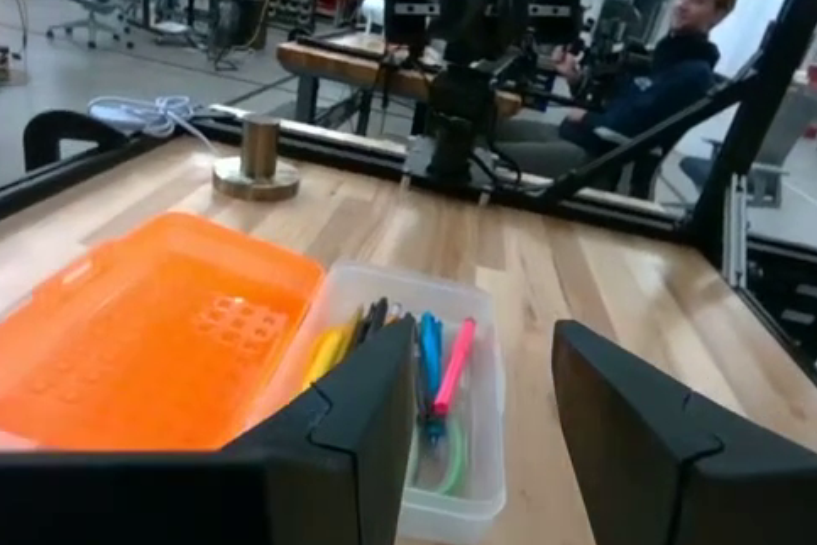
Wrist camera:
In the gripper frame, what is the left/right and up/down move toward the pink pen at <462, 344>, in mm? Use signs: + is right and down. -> 4, 144
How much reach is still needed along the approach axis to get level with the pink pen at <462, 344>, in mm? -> 258
